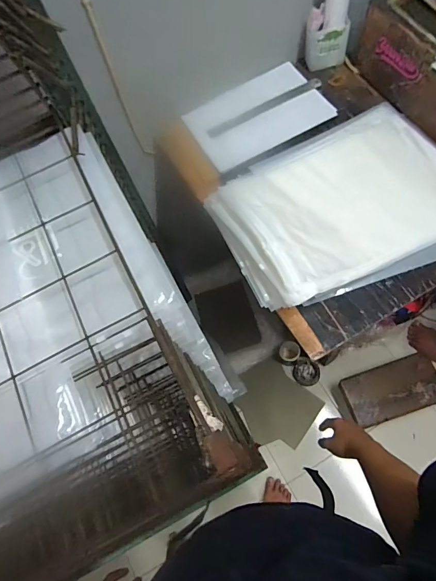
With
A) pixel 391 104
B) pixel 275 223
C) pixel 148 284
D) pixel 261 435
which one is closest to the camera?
pixel 148 284

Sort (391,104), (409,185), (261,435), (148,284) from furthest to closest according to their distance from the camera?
(261,435) > (391,104) > (409,185) > (148,284)

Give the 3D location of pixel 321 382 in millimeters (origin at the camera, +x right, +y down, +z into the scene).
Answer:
(381, 338, 1349)

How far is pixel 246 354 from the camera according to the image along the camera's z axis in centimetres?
144.8

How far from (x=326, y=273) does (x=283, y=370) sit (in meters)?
0.778

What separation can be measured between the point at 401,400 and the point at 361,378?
14.1 centimetres

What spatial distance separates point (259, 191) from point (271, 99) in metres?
0.333

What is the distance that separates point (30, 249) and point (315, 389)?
107.5cm

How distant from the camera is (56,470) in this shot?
0.617m

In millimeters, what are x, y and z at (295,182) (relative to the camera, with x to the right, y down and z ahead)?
(160, -221, 778)

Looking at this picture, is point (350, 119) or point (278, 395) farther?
point (278, 395)

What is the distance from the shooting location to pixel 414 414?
1.255m

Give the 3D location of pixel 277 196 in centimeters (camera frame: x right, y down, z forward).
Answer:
(11.7, -18.3, 74.5)

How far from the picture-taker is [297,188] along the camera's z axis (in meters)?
0.771

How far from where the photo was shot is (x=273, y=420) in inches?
53.46

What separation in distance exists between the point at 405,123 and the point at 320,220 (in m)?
0.360

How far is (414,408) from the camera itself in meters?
1.185

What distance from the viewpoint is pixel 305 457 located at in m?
1.258

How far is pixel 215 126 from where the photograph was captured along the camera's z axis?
930 mm

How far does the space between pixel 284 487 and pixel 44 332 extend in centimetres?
102.7

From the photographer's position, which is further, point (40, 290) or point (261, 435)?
point (261, 435)

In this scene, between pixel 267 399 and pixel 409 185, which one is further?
pixel 267 399

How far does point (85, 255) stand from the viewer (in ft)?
1.931
